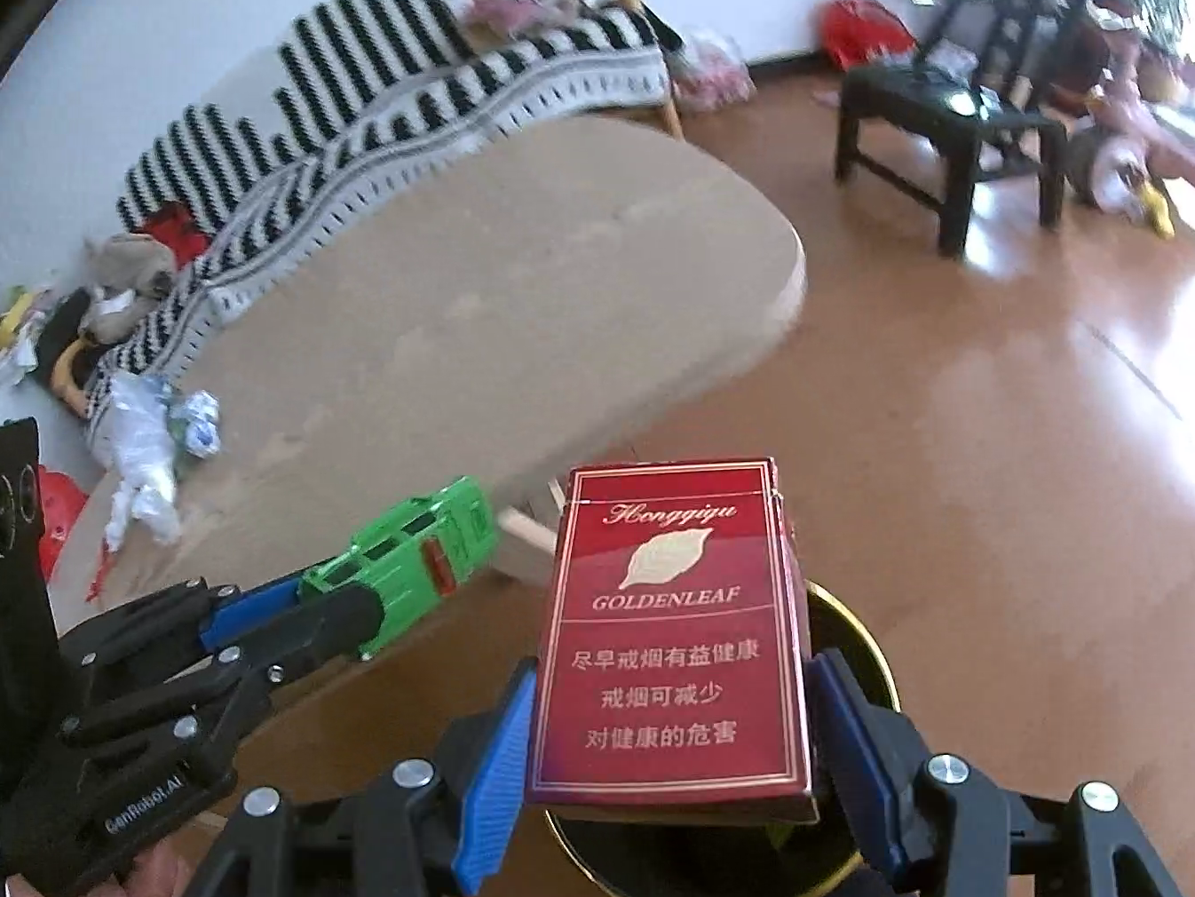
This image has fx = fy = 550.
To crop away whatever lies beyond the red cigarette pack, on the side opposite the toy car, which edge of the image would you trim, left or right?
A. left
B. right
B.
After mirroring the image horizontally, which of the two has the smaller x coordinate, the red cigarette pack or the toy car?
A. the toy car
B. the red cigarette pack
B.
For which would a laser rangefinder at the camera measure a shorter light flight time: the red cigarette pack or the toy car?
A. the red cigarette pack
B. the toy car
A.
Would the camera flash's light be stronger by the time it reached the red cigarette pack than at the toy car?
A. no
B. yes
B.
